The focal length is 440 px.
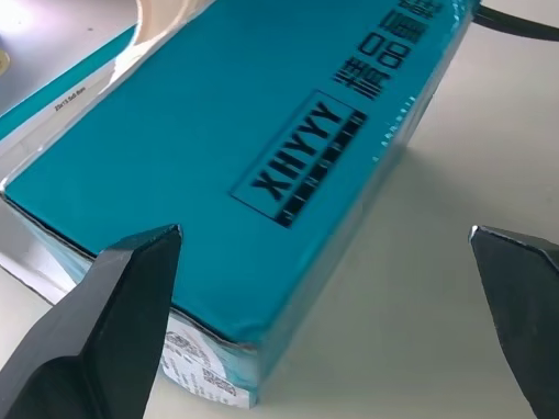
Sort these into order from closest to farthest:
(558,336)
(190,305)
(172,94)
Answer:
(558,336) → (190,305) → (172,94)

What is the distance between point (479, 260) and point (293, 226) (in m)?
0.053

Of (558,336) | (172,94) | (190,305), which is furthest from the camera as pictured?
(172,94)

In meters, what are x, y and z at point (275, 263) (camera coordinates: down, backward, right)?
(0.016, -0.124, -0.001)

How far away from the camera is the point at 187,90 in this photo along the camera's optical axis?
0.156 metres

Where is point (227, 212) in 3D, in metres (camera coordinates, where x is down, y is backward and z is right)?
(0.001, -0.132, -0.016)

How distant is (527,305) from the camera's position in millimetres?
80

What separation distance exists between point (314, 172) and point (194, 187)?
0.039 metres

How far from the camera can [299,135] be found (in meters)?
0.150

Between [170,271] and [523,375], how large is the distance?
0.075m

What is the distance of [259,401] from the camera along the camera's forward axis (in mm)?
191

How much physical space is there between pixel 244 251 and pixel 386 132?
0.224 ft

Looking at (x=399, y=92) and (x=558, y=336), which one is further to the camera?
(x=399, y=92)

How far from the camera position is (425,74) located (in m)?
0.171

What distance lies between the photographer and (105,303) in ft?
0.217

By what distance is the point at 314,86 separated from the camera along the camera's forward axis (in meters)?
0.162

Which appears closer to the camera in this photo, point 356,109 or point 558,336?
point 558,336

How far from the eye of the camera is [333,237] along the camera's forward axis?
135mm

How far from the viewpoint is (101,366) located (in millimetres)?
63

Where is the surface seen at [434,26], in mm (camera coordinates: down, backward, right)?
(-80, -187, 67)

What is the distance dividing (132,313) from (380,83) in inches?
5.14

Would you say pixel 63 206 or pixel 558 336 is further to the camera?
pixel 63 206

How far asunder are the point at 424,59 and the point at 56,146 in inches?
5.54
